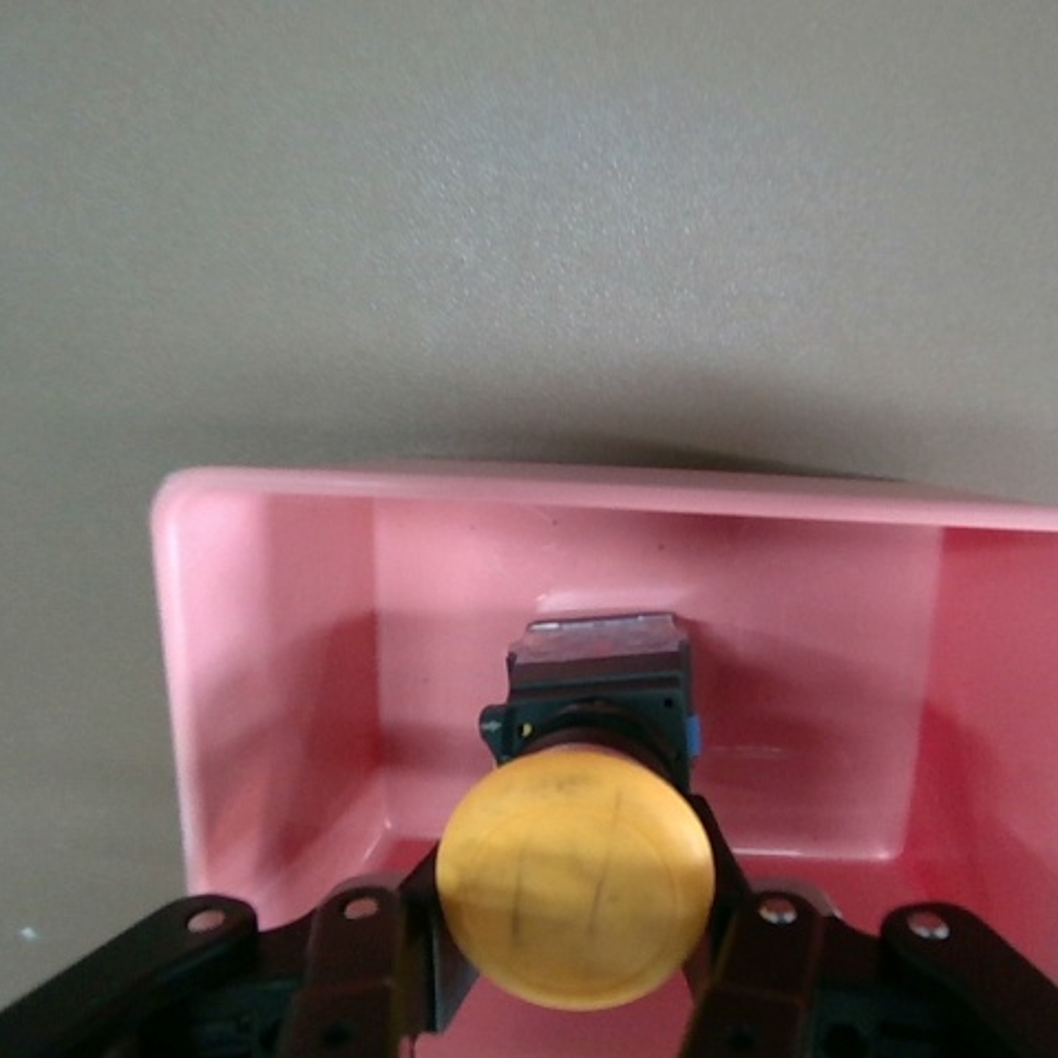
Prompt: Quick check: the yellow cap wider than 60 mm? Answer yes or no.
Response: no

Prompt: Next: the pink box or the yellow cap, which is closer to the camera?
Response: the yellow cap

